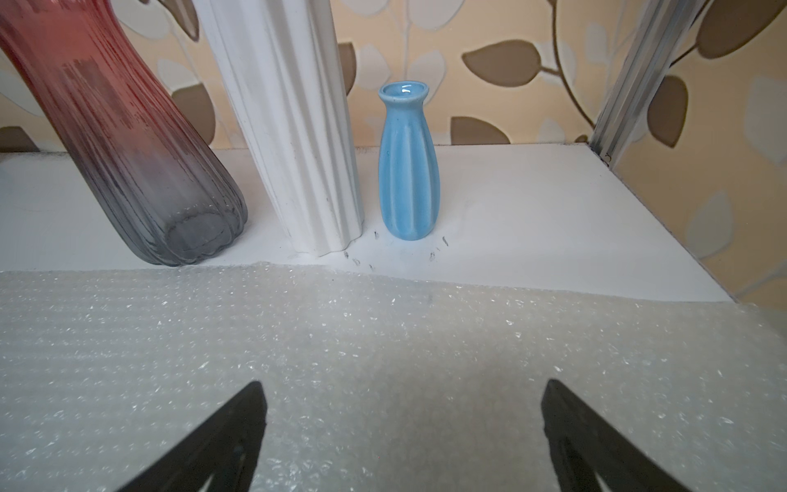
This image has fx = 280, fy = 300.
width of the small blue vase in scene - 51 mm
depth reading for the small blue vase - 231 mm
lens-to-bubble wrap sheet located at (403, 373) distance - 193 mm
